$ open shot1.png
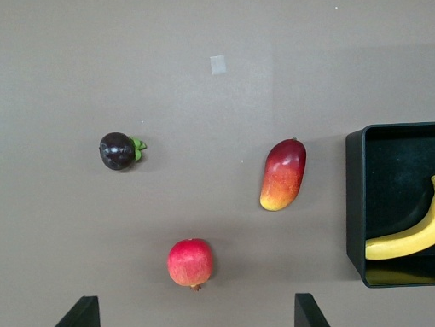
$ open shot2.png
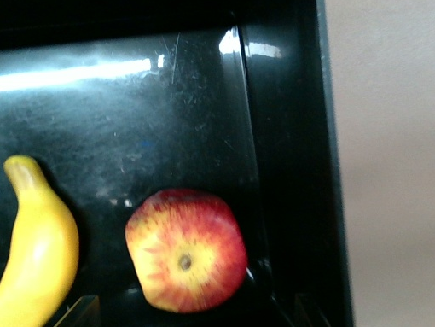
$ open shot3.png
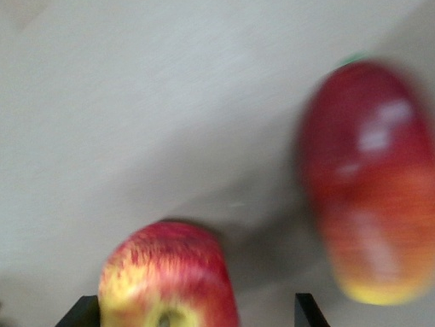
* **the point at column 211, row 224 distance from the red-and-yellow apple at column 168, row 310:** 6.0 cm.
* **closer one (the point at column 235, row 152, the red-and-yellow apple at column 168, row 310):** The red-and-yellow apple at column 168, row 310.
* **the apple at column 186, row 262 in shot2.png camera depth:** 17.4 cm.
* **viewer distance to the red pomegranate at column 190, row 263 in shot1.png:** 52.5 cm.
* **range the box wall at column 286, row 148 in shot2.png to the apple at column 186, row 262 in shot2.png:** 8.3 cm.
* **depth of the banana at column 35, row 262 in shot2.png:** 18.5 cm.
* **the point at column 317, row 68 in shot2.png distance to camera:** 14.1 cm.
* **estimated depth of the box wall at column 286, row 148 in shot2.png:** 18.5 cm.
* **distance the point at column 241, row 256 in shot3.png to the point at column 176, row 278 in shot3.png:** 6.0 cm.
